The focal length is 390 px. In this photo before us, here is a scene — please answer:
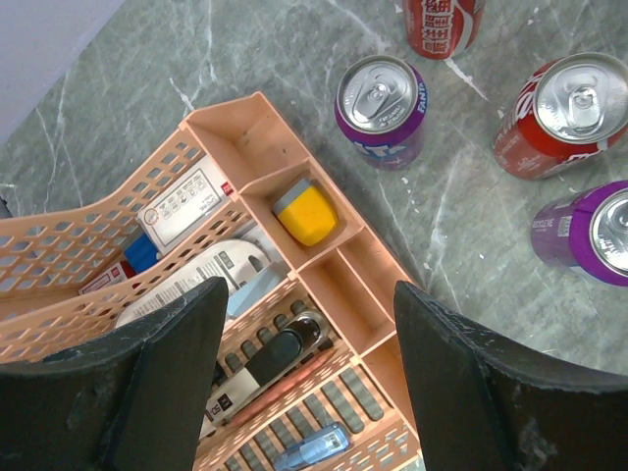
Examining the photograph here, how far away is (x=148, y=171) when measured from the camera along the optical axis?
1.160 ft

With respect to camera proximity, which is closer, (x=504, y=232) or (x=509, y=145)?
(x=509, y=145)

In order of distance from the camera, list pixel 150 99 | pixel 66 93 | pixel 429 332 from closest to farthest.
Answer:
pixel 429 332 < pixel 150 99 < pixel 66 93

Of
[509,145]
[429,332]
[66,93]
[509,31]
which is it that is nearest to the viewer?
[429,332]

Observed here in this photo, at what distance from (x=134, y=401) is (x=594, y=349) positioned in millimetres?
372

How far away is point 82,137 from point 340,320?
394 mm

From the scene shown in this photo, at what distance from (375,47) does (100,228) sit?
0.324 m

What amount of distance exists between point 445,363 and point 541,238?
0.251 m

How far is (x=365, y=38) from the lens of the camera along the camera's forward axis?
37.4 centimetres

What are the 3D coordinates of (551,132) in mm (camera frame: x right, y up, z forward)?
(145, 64, 232)

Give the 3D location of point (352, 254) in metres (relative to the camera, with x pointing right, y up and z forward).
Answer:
(0.036, -0.015, 0.347)

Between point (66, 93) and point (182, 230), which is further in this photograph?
point (66, 93)

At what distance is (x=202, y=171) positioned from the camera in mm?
378

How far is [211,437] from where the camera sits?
1.324ft

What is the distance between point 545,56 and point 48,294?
53.9 cm

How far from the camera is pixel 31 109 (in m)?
0.492

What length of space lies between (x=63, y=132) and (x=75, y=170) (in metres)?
0.051

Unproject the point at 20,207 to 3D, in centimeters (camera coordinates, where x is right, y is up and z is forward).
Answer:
(-38.3, 4.0, 49.7)

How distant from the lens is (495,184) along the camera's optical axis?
1.125ft

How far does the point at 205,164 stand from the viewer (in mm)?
377

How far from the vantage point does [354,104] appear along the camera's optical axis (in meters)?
0.264

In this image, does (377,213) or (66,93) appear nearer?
(377,213)

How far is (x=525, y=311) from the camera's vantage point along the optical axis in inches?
13.22
